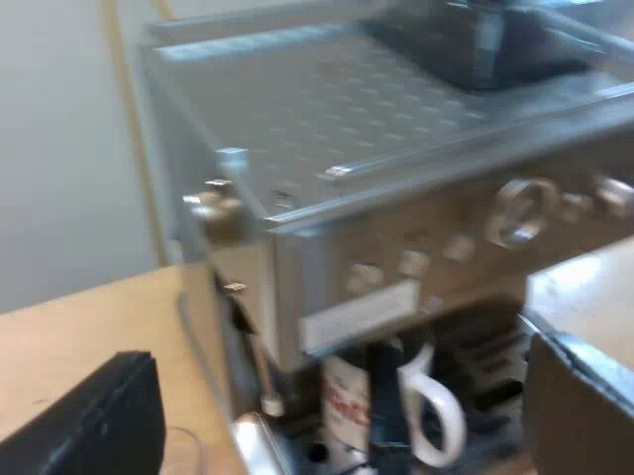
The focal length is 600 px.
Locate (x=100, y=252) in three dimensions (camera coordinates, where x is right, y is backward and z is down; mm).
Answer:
(-388, -1045, 0)

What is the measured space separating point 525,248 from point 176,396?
1.219 ft

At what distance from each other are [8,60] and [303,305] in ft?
2.394

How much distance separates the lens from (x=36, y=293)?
3.370 feet

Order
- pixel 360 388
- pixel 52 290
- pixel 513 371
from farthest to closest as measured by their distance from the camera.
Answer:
pixel 52 290 > pixel 513 371 > pixel 360 388

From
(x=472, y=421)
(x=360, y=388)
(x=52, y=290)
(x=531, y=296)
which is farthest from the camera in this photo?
(x=52, y=290)

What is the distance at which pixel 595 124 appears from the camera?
0.332 metres

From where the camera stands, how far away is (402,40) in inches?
15.94

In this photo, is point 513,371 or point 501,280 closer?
point 501,280

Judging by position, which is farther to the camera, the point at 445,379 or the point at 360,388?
the point at 445,379

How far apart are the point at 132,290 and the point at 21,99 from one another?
0.368 metres

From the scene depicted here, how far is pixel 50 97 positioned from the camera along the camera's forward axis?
0.867m

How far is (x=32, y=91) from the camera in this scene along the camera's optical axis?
853 millimetres

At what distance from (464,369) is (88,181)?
692 mm

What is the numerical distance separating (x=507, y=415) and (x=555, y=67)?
281mm

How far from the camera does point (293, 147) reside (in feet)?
1.022

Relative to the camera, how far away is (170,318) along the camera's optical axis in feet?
2.162

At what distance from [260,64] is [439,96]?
12.0 centimetres

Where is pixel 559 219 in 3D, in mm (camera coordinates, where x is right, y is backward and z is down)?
(137, -354, -20)

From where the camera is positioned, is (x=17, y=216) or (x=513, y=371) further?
(x=17, y=216)

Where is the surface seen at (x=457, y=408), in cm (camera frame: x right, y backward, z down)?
(9.0, -41.3, 10.7)

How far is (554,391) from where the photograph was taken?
4.23 inches

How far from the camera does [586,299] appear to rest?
0.695 metres
